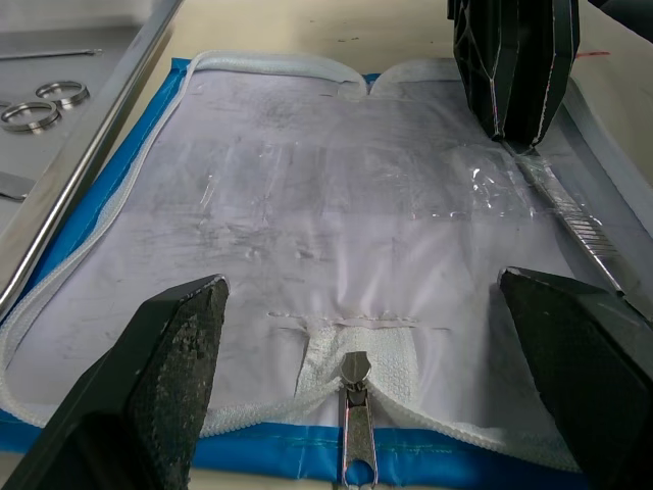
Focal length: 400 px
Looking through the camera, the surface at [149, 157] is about 13.8 centimeters away.
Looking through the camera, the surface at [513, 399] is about 8.2 centimeters away.
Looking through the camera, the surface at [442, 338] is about 8.8 centimeters away.
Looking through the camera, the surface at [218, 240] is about 11.0 centimeters away.
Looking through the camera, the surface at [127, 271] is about 10.4 centimeters away.
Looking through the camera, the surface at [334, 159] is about 13.3 centimeters away.
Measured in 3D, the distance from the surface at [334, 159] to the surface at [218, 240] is 4.8 centimeters.
